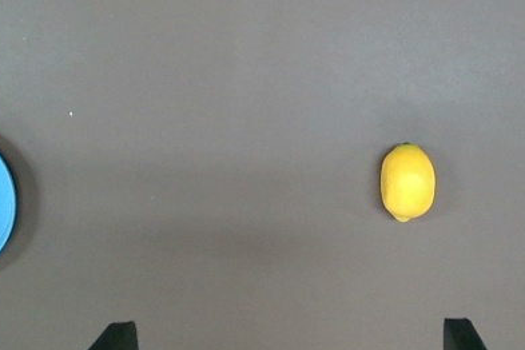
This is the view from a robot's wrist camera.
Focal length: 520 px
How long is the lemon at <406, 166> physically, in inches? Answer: 3.4 inches
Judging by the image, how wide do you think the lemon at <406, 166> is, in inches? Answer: 2.3 inches
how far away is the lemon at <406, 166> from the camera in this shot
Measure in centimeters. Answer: 57.8 centimeters
